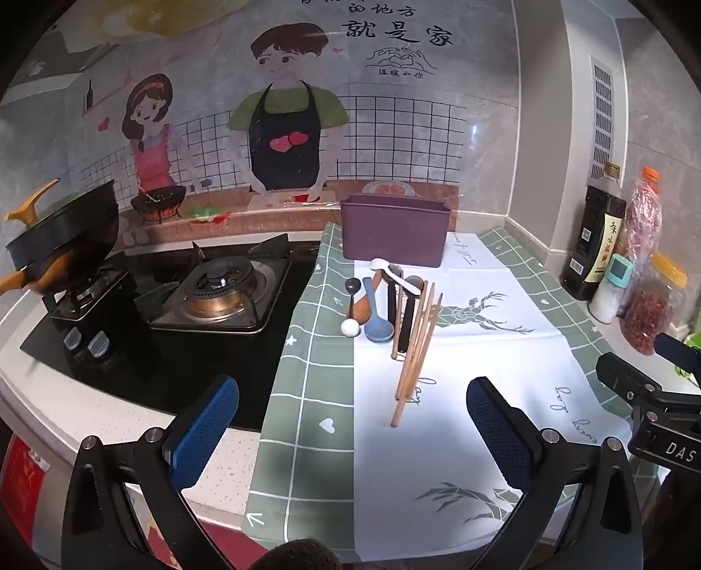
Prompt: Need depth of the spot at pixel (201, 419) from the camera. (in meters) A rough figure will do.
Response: It's roughly 0.07m from the lens.

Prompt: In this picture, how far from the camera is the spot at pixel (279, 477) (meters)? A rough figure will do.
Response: Maybe 0.17m.

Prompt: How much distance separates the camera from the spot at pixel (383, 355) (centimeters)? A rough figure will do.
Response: The depth is 29cm.

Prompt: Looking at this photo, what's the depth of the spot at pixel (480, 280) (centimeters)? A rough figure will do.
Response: About 43cm from the camera.

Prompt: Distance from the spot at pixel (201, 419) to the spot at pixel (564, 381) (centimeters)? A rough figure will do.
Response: That's roughly 35cm.

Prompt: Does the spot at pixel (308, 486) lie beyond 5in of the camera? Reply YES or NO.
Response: YES

